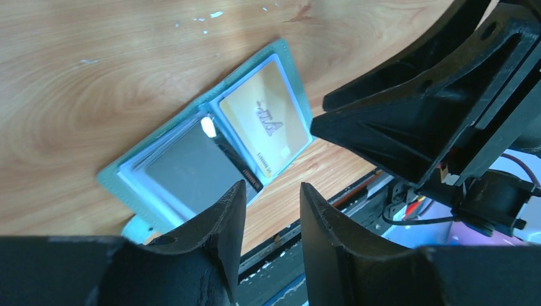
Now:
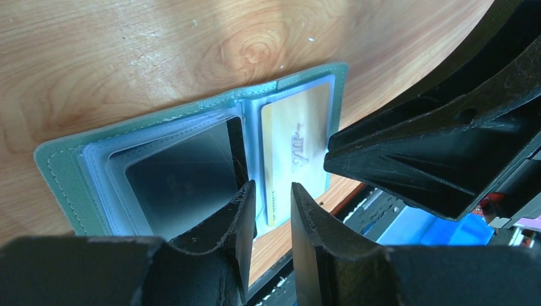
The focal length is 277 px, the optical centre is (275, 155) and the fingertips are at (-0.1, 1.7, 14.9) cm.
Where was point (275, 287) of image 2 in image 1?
[275, 257]
